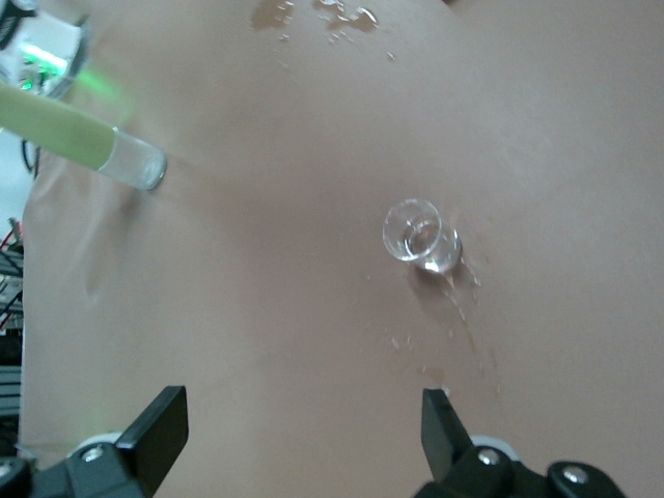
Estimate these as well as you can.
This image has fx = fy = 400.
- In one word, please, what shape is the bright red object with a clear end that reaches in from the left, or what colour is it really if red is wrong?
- Green
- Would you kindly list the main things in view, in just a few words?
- Clear glass, green cylinder with clear end, black gripper fingers, wet spots, brownish surface
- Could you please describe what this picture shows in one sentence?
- Two black gripper fingers are at the bottom of a view of a brownish surface with a small clear glass and some wet spots on it, while a light green cylinder with a clear end reaches in from the left.
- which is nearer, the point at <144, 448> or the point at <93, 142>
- the point at <144, 448>
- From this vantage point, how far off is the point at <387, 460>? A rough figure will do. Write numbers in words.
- thirty-three centimetres
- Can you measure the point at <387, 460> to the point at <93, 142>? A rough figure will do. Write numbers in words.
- fifty-three centimetres
